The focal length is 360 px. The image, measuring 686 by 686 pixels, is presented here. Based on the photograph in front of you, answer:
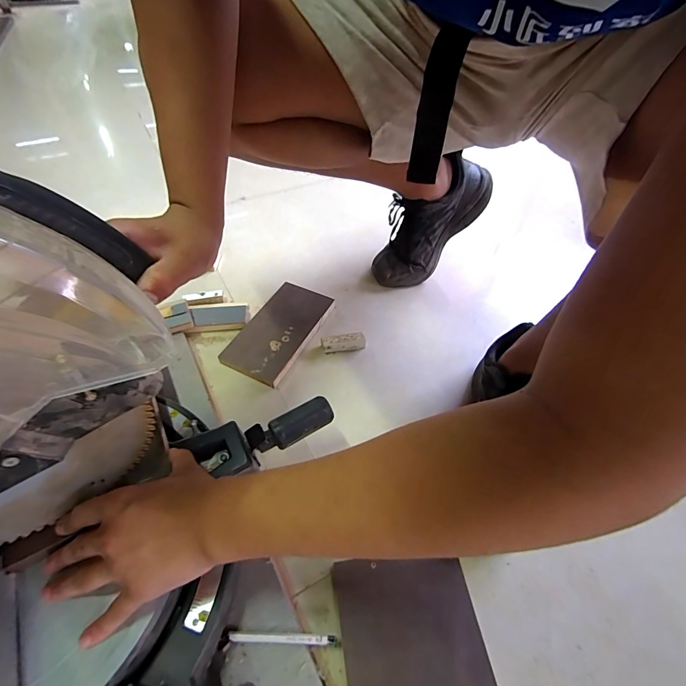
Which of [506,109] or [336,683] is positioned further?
[506,109]

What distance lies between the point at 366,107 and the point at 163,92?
0.212 meters

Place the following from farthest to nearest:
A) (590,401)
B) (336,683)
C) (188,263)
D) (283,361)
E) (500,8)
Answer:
(283,361) > (336,683) > (188,263) > (500,8) > (590,401)

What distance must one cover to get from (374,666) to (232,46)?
59.0 centimetres

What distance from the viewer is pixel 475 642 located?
35.4cm

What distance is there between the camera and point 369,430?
0.501m

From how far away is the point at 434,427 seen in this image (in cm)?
21.0

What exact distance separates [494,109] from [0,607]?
0.668 metres

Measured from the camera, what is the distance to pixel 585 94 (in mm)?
326

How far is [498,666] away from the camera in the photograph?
1.127 feet

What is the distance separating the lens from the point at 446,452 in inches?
7.57

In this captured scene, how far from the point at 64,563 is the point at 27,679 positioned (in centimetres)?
7.6

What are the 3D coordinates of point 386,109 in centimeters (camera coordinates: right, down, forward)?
(5.1, -27.6, 42.2)

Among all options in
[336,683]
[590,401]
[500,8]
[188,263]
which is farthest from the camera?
[336,683]

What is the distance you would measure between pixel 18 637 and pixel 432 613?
362mm

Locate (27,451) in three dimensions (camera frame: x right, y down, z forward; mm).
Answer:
(-192, 66, 217)

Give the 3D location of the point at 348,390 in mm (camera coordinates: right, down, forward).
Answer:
(8, 72, 548)

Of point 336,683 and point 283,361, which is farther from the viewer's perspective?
point 283,361

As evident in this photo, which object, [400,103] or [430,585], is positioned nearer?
[430,585]

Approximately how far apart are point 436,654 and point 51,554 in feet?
1.199

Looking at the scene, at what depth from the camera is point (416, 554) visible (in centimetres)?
19.7

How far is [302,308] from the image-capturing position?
632mm

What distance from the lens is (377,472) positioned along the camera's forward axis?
0.681ft
